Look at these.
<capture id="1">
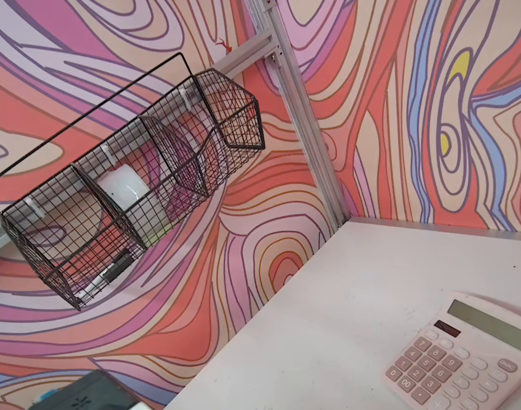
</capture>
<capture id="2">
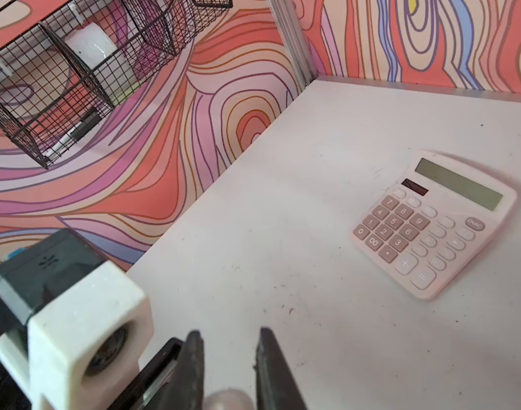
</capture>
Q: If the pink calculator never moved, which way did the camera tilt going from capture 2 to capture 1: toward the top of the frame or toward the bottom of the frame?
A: toward the top of the frame
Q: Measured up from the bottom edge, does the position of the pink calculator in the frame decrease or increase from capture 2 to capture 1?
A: decrease
